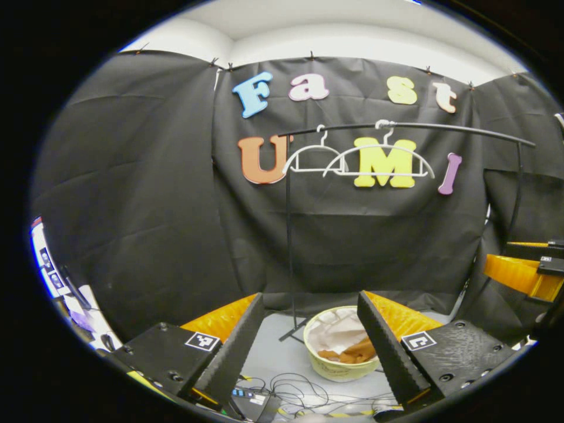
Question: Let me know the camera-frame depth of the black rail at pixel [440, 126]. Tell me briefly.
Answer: 11.8 inches from the camera.

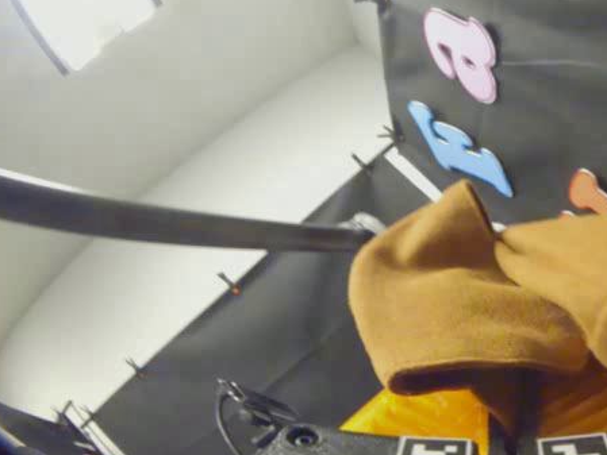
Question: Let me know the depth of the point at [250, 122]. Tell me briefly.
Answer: 95.6 inches from the camera.

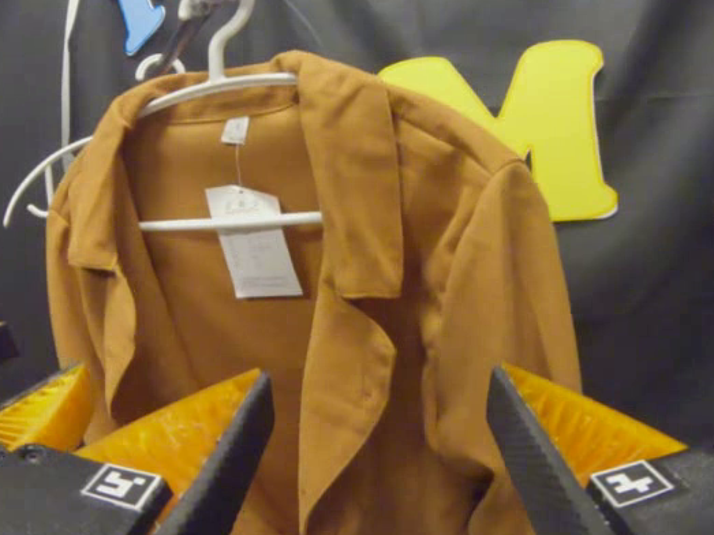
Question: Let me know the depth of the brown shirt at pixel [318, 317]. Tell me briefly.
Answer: 9.1 inches from the camera.

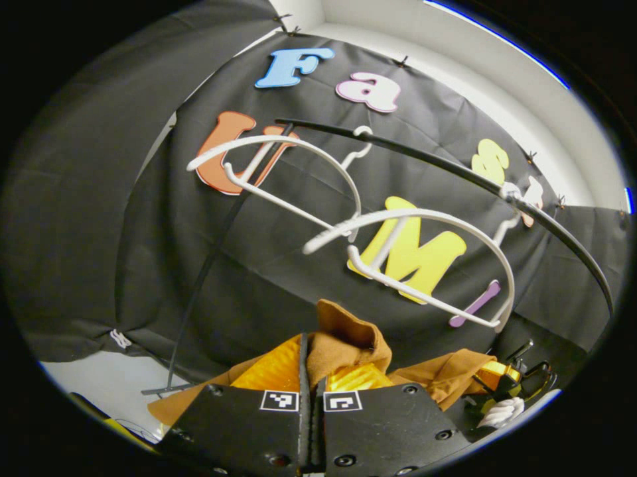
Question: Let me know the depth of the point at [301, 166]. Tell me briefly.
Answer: 22.5 inches from the camera.

